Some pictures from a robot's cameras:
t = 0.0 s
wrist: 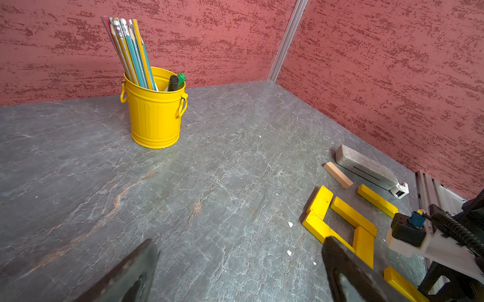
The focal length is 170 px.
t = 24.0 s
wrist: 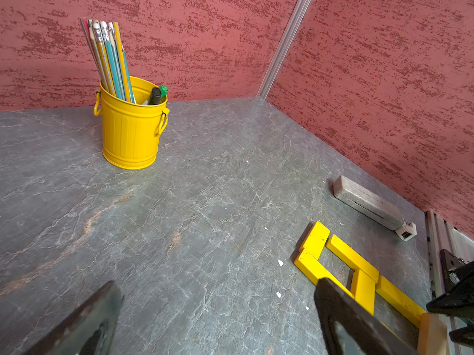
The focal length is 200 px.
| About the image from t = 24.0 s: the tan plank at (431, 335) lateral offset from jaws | Right by 321 mm |
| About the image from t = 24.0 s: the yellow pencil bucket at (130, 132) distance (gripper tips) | 273 mm |
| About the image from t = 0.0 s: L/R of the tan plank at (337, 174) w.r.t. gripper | Right |
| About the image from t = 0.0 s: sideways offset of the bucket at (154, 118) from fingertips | Left by 150 mm |
